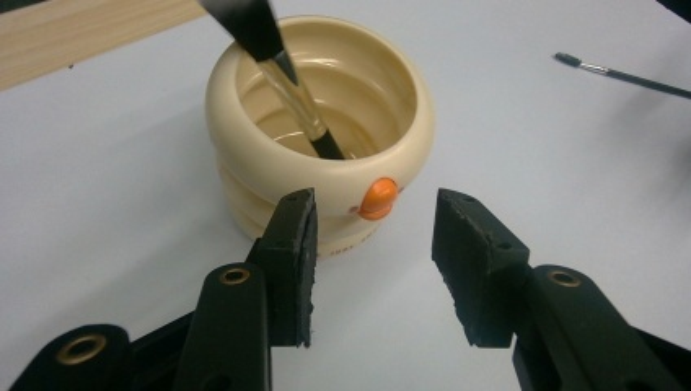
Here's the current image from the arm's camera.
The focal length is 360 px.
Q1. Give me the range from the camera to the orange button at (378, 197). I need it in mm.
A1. 139 millimeters

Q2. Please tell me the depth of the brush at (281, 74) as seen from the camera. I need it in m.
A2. 0.156 meters

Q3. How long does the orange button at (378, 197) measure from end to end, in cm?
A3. 2.0 centimeters

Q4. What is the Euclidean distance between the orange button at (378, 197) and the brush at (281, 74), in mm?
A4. 71 millimeters

